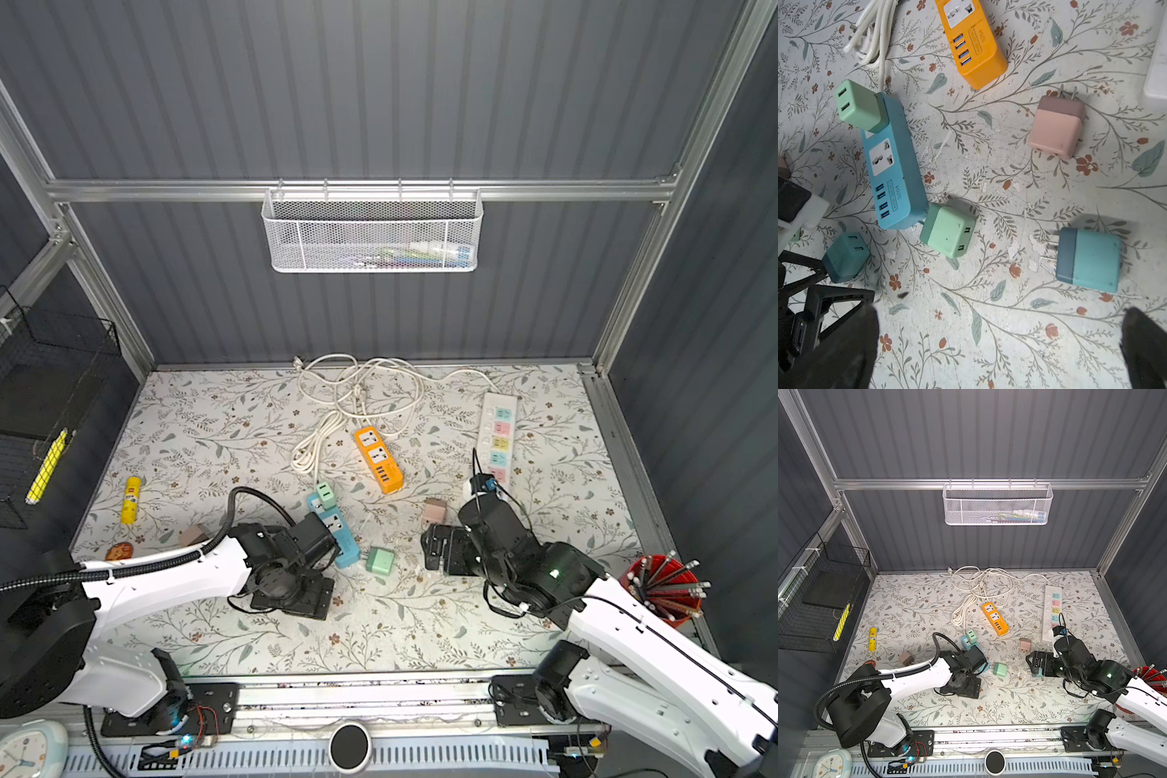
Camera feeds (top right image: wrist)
the paler green plug at pixel x=947, y=231 grip opening: 0.051 m
which farther the paler green plug at pixel x=947, y=231 vs the blue power strip at pixel x=894, y=164: the blue power strip
